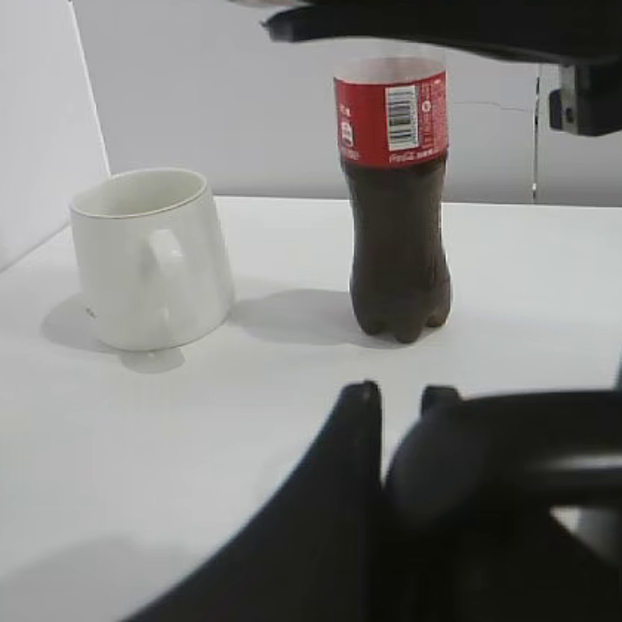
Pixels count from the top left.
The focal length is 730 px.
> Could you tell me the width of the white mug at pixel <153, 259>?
around 8.4 cm
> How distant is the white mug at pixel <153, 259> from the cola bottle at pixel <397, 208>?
around 14.0 cm
